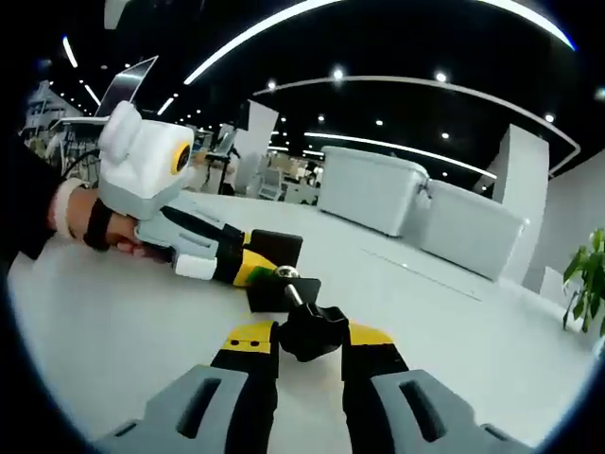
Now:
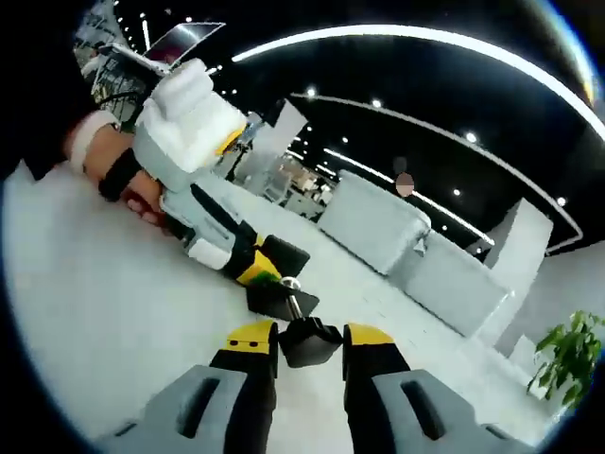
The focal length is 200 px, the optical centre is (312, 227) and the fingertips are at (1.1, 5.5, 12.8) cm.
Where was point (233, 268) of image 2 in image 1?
[226, 273]
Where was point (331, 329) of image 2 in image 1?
[332, 312]
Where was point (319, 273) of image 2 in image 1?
[324, 254]
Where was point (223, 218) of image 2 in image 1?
[204, 228]
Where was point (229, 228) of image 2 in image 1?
[210, 236]
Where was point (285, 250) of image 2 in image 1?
[272, 240]
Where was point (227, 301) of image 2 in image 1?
[227, 307]
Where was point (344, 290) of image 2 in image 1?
[356, 264]
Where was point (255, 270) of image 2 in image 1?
[246, 269]
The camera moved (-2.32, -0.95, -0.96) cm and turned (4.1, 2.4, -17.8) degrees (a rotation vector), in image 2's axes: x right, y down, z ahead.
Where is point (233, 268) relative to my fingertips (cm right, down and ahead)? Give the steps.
In image 1: (226, 273)
Lens distortion: too large to triangulate
Depth by eye ≈ 15.3 cm
Right of the camera ≈ -6.4 cm
Down from the camera ≈ 3.3 cm
From the fingertips = (right, down, depth) − fingertips = (-6.4, 3.3, 15.3) − (1.1, 5.5, 12.8) = (-7.5, -2.2, 2.5) cm
Between the fingers? no
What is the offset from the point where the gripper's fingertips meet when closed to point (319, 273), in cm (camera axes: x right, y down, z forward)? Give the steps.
In image 1: (324, 254)
Lens distortion: small
With the camera's turn undone = (324, 254) rotated by (-4.1, -2.4, 17.8) degrees = (305, 270)
Parallax in x = 305 − 319 = -14 px
Pixels from centre = 305 − 312 = -7 px
Depth = (focal length × move right − pixels from centre × move ahead) / parallax = (200 × (-2.32) − (-7) × (-0.96)) / (-14) = (-464 − 6.72) / (-14) = -470.72 / (-14) = 33.6 cm
Right of the camera ≈ 1.2 cm
Down from the camera ≈ 8.0 cm
From the fingertips = (right, down, depth) − fingertips = (1.2, 8.0, 33.6) − (1.1, 5.5, 12.8) = (0.1, 2.5, 20.8) cm
Between the fingers? no
